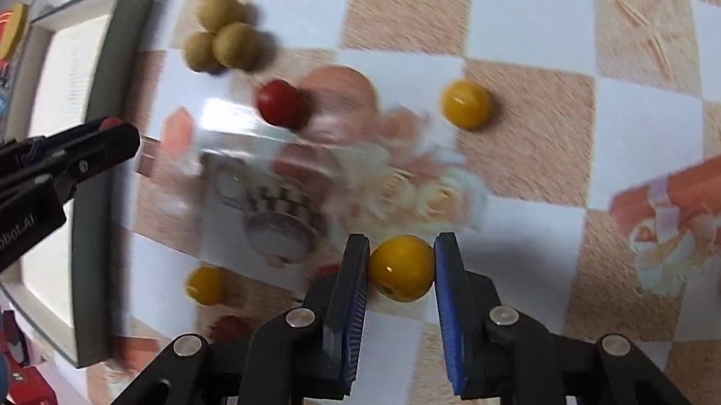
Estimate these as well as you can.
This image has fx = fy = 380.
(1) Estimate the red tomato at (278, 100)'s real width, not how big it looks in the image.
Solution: 24 mm, roughly.
